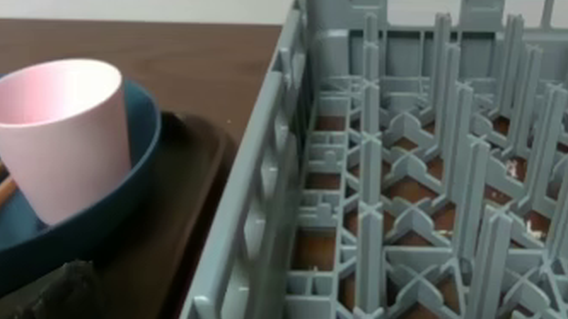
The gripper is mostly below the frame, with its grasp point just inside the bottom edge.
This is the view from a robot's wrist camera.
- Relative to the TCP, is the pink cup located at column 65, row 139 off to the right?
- no
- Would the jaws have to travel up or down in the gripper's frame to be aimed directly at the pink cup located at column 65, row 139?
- down
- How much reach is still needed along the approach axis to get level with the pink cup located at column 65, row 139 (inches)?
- 7.2 in
